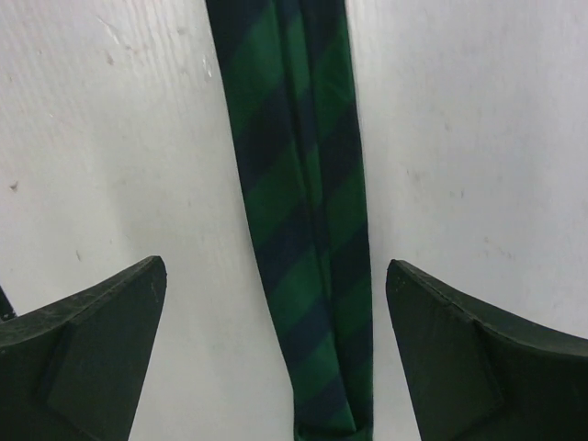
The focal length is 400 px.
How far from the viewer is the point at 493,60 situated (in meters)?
0.186

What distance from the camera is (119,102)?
0.630ft

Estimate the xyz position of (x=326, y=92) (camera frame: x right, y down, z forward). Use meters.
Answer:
(0.015, -0.060, 0.188)

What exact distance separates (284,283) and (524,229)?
13.6cm

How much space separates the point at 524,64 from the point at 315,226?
0.125 meters

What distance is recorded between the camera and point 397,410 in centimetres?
28.1

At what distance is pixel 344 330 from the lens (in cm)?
24.3

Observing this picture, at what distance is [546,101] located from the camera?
194 mm

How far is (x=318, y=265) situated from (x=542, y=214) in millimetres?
125

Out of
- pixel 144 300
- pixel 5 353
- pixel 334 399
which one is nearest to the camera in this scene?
pixel 5 353

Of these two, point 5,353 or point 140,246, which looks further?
point 140,246

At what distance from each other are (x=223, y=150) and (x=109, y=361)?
0.126 meters

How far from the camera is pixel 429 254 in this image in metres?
0.229

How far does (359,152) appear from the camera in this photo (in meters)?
0.201

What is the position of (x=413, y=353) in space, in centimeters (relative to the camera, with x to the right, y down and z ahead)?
(3.6, 4.0, 12.0)

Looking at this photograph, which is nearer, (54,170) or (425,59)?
(425,59)

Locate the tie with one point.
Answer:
(300, 220)

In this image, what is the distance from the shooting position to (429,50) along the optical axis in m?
0.184
